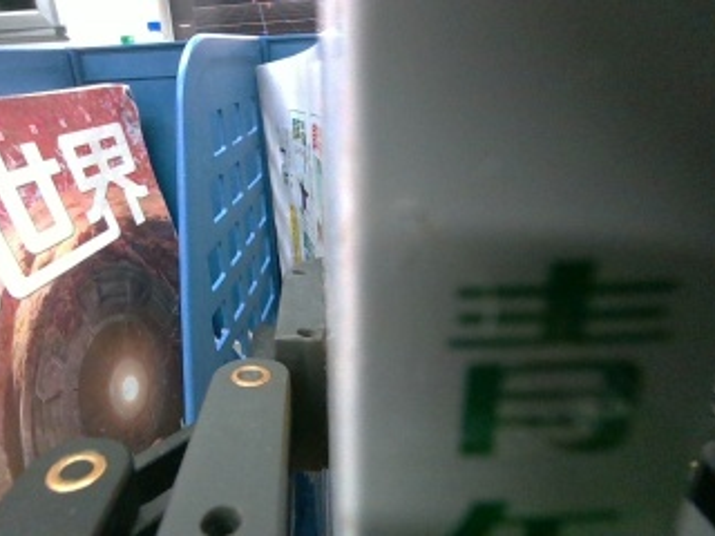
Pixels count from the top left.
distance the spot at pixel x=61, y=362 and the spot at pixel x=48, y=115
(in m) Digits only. 0.081
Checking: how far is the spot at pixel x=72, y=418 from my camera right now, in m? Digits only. 0.144
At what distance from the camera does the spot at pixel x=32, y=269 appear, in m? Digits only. 0.137
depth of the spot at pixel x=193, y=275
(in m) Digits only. 0.126
